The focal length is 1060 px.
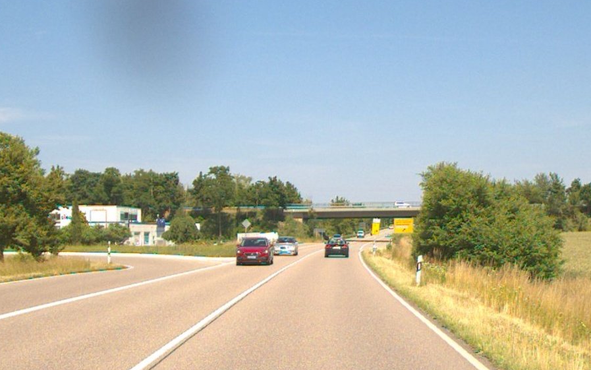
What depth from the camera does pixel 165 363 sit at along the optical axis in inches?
501

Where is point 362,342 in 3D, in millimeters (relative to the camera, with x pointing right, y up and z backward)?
(966, -2170, -15312)

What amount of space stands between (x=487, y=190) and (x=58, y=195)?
21.6 meters

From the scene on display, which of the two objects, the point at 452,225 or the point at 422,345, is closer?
the point at 422,345

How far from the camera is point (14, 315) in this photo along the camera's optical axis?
64.4ft

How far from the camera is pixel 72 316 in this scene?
19.7 metres

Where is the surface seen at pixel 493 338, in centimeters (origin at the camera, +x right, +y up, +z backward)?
(279, -206, -1482)

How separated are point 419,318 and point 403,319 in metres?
0.41

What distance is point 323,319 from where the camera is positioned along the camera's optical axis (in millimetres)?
19369

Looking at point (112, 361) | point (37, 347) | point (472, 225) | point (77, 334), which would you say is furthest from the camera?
point (472, 225)

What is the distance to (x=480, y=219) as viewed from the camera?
5320 centimetres

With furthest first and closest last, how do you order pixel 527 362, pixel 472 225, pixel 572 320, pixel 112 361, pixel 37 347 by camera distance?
pixel 472 225 > pixel 572 320 > pixel 37 347 > pixel 112 361 > pixel 527 362

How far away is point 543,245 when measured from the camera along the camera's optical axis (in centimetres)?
5180

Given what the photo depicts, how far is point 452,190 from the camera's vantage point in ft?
178

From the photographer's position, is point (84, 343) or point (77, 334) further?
point (77, 334)

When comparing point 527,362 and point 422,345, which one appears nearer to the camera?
point 527,362

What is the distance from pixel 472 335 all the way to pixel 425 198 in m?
42.9

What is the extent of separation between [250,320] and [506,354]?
7.09m

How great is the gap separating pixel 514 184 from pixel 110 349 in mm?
45798

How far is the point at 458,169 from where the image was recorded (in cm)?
5556

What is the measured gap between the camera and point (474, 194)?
54.5 meters

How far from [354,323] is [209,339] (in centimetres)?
369

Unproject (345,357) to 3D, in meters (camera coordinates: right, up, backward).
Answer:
(0.64, -2.08, -13.36)
